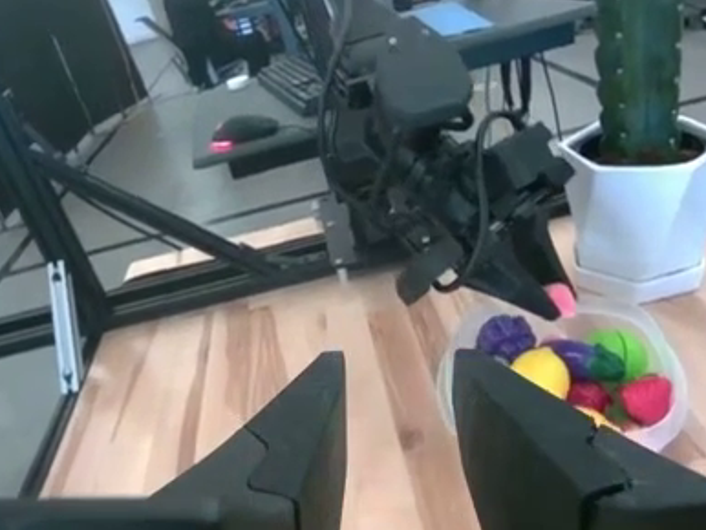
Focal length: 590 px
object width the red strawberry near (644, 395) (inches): 1.2
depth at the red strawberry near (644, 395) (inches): 15.7
